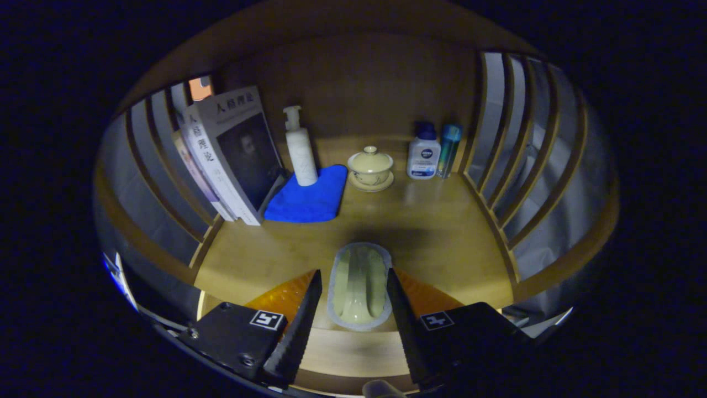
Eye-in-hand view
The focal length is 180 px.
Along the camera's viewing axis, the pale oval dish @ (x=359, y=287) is 0.156 metres out.
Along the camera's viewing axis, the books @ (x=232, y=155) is 0.216 metres out.
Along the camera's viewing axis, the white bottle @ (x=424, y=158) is 0.320 metres out.
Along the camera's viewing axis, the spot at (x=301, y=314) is 0.077 metres out.
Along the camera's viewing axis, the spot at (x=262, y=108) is 0.274 metres out.
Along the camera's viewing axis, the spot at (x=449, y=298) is 0.084 metres out.
